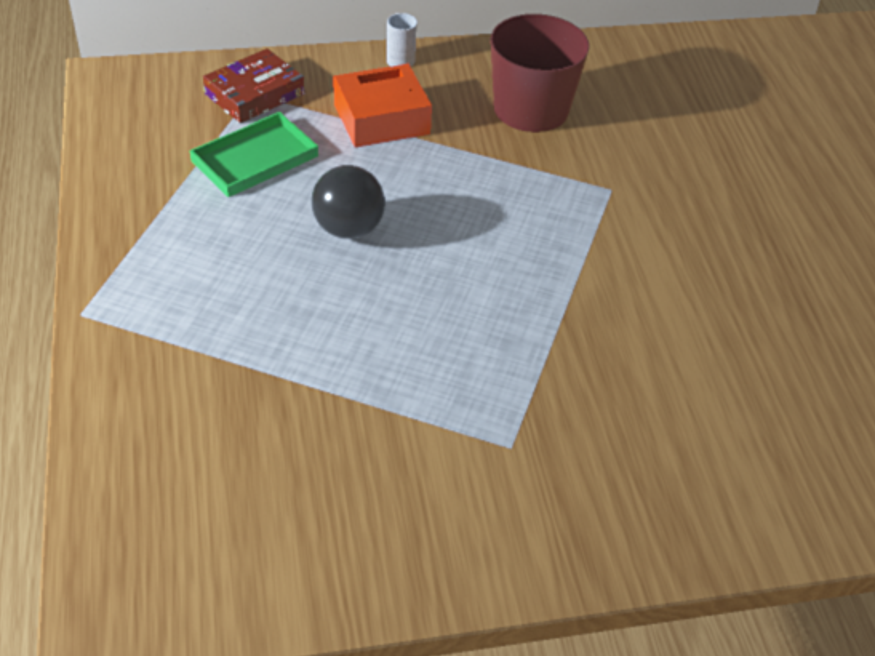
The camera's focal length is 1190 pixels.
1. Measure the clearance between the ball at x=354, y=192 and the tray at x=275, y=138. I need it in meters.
0.075
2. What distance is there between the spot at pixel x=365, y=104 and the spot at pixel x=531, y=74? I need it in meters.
0.177
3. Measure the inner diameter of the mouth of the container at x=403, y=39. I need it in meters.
0.031
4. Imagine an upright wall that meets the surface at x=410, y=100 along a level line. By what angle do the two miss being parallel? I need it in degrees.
89
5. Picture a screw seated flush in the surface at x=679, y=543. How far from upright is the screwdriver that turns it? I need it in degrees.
0
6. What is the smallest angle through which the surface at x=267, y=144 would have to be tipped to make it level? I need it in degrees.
0
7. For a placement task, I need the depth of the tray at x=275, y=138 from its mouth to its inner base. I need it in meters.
0.012
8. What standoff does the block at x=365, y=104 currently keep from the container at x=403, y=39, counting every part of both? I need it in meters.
0.044
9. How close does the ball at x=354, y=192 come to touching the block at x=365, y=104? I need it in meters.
0.090
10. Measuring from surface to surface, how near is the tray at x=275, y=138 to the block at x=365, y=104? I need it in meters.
0.041
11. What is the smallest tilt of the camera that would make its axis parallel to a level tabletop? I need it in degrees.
48
